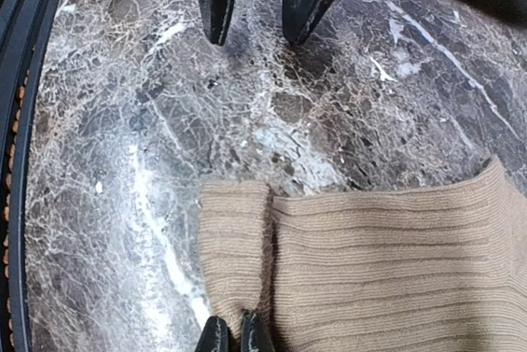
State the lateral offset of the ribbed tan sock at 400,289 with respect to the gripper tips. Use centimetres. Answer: 5.8 cm right
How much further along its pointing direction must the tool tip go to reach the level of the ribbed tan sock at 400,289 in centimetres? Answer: 0.6 cm
